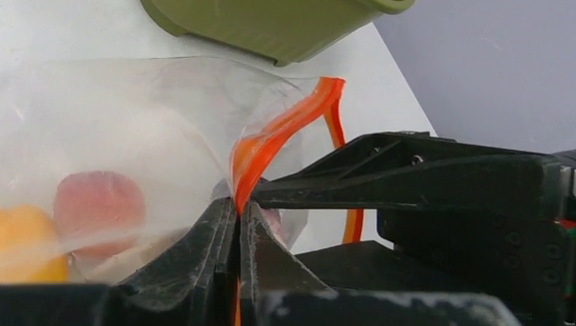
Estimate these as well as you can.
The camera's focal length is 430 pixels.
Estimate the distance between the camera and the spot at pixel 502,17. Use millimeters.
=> 664 millimeters.
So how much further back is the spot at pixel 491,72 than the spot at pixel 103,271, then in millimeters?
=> 416 millimeters.
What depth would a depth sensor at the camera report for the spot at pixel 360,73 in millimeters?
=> 661 millimeters.
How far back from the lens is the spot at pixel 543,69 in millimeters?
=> 663 millimeters.
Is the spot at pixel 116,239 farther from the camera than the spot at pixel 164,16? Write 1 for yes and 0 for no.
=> 0
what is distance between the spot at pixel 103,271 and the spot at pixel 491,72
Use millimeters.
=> 646 millimeters.
